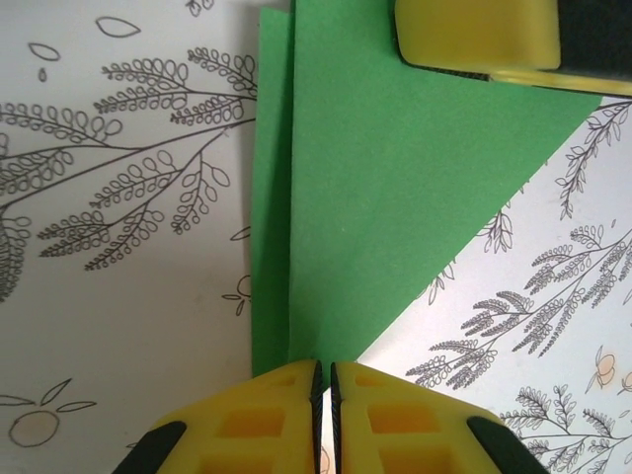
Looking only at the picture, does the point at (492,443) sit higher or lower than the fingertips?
lower
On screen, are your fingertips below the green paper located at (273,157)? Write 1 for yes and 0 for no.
1
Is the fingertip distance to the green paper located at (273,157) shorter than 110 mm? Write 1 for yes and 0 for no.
1
